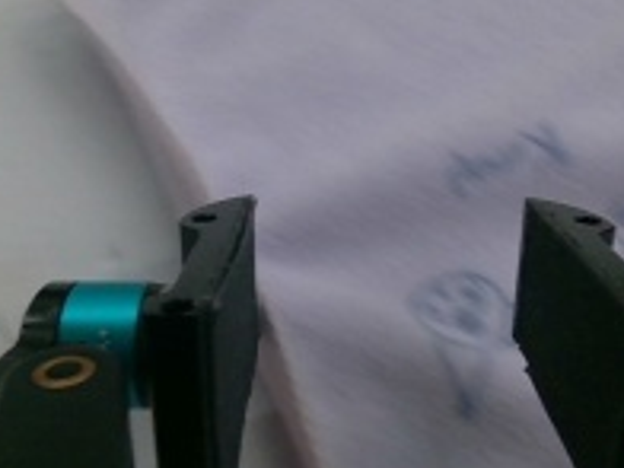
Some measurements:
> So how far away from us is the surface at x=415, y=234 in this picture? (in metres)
roughly 0.124 m
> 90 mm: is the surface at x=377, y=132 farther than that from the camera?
yes
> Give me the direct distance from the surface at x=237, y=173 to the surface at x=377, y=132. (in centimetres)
roughly 3.3 cm
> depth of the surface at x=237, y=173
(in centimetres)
roughly 12.3 cm
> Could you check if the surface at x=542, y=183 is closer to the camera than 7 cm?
no
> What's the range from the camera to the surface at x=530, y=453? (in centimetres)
roughly 9.7 cm
